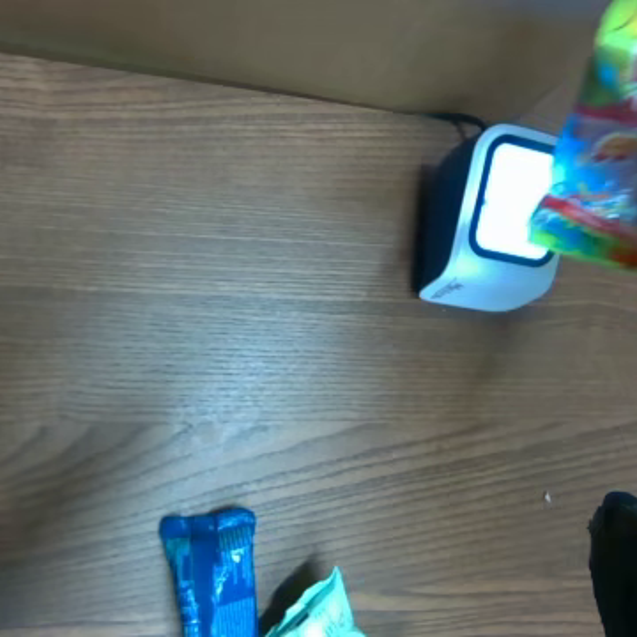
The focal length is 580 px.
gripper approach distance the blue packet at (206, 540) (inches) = 8
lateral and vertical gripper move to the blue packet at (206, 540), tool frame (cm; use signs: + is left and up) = (5, -22)
